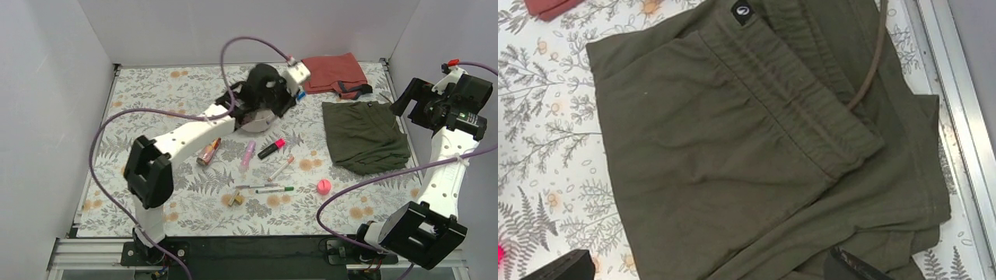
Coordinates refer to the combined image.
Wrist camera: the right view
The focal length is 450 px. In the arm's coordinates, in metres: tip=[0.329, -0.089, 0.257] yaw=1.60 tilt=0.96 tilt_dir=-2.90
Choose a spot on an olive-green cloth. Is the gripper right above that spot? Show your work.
Olive-green cloth: pixel (768, 151)
Spot straight below the gripper: (793, 239)
Error right in the picture ≈ -0.017 m
Error up in the picture ≈ 0.071 m
Picture right, in the arm's axes = (cos(yaw), sin(yaw)) = (cos(1.60), sin(1.60)) = (-0.029, 1.000)
Picture up, in the arm's axes = (-sin(yaw), cos(yaw)) = (-1.000, -0.029)
Move = error right × picture right + error up × picture up = -0.017 × (-0.029, 1.000) + 0.071 × (-1.000, -0.029) = (-0.071, -0.019) m
Goal = tip + move = (0.329, -0.089) + (-0.071, -0.019) = (0.258, -0.108) m
Distance to move = √((-0.071)² + (-0.019)²) = 0.073 m
Lined up (within 0.02 m)? 0.073 ≥ 0.02, so no
